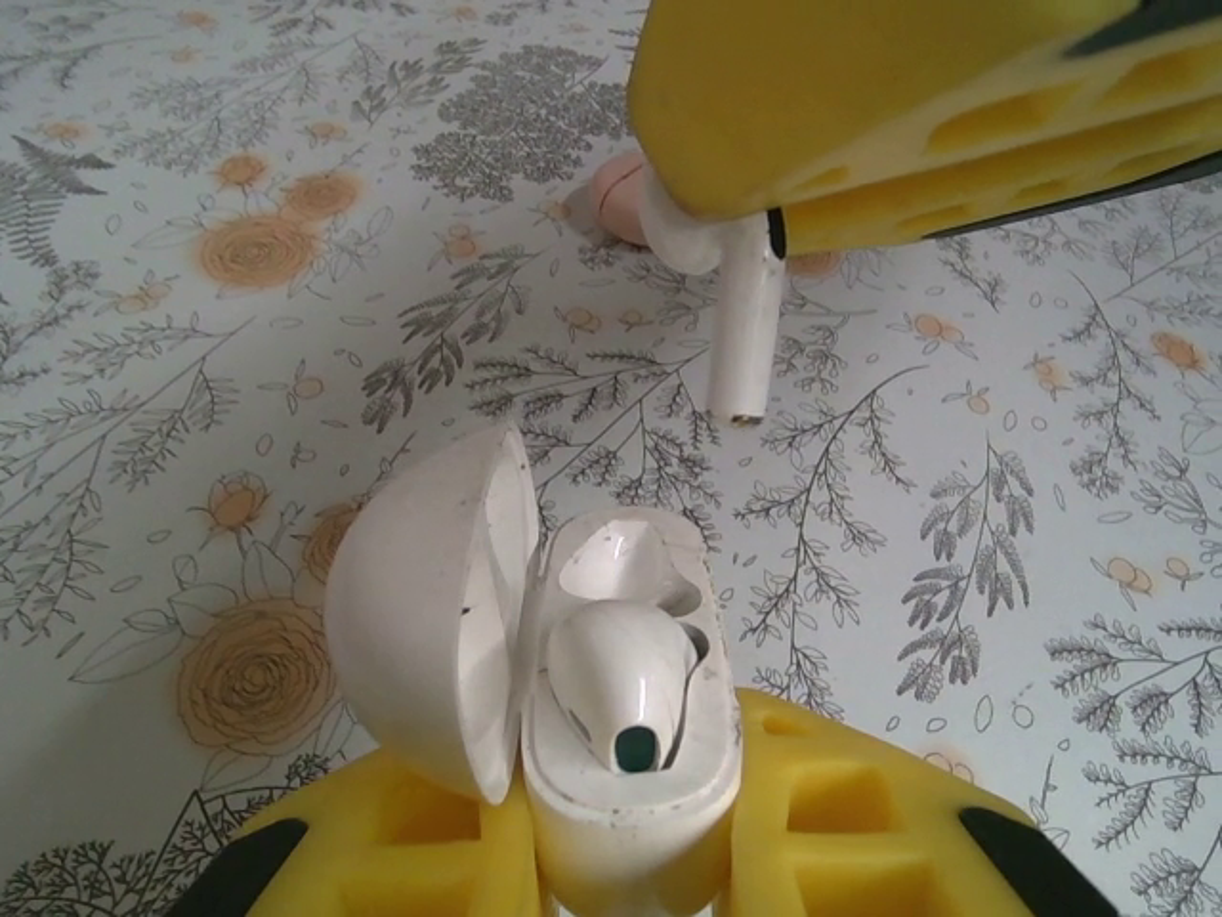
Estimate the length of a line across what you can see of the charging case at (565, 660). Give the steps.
Actual span ≈ 4.4 cm
Opposite edges: (376, 494), (730, 805)
Span in the image = √((730 − 376)² + (805 − 494)²) = 471 px
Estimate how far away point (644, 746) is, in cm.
6.2
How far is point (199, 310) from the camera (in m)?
0.264
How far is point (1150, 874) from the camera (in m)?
0.181
